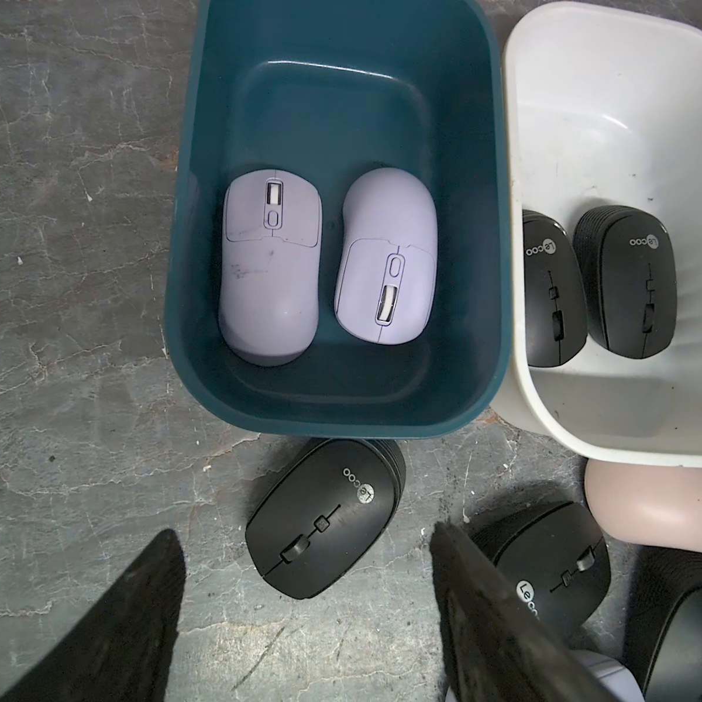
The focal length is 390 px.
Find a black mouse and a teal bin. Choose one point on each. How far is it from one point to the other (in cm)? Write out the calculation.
Black mouse: at (323, 515), depth ≈ 20.4 cm
Teal bin: at (335, 89), depth ≈ 27.3 cm
Gap across the image ≈ 24.8 cm
Depth gap = 27.3 − 20.4 = 6.9 cm
Total distance = √(gap across the image² + depth gap²) = √(24.8² + 6.9²) = 25.7 cm
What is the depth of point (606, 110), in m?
0.288
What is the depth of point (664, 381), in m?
0.262
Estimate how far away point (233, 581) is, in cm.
21.9
